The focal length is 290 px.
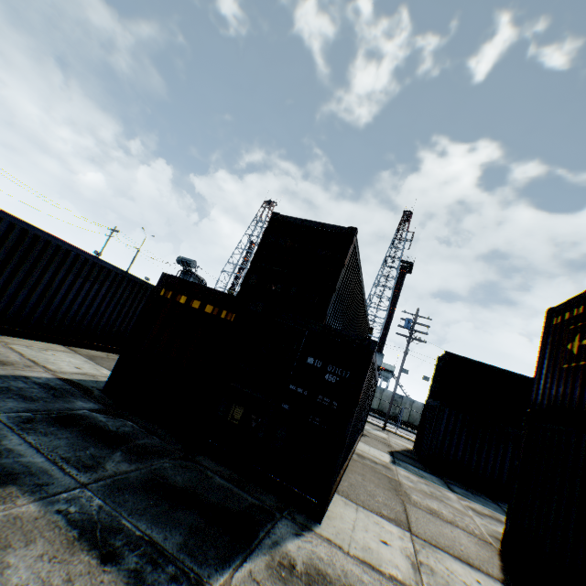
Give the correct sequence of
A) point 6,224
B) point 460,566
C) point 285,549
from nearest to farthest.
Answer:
point 285,549, point 460,566, point 6,224

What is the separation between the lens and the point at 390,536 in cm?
509

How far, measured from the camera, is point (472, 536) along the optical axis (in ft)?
22.0

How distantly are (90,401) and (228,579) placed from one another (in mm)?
4539

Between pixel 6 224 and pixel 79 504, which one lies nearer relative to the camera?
pixel 79 504

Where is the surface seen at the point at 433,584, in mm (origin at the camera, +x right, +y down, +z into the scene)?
(1975, 4098, 4117)

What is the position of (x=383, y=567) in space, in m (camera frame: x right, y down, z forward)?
(1.25, 3.79, 4.05)

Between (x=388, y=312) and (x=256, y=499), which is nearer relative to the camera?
(x=256, y=499)

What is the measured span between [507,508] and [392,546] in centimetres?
408

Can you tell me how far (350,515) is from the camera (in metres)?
5.25

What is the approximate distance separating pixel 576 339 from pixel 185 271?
1030 inches

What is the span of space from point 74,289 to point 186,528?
345 inches

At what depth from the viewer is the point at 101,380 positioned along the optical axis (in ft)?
24.2

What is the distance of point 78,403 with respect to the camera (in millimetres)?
5484

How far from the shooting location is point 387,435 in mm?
19875

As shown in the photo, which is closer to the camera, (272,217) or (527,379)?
(272,217)

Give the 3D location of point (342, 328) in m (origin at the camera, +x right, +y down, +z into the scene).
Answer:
(1.74, 1.23, 10.24)

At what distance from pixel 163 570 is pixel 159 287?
18.0 ft

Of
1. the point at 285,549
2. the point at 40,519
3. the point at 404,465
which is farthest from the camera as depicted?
the point at 404,465

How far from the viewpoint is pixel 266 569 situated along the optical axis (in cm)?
315

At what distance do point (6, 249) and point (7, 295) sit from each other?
1.23 metres

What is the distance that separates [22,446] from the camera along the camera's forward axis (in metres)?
3.60

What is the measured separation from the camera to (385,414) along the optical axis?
3684cm
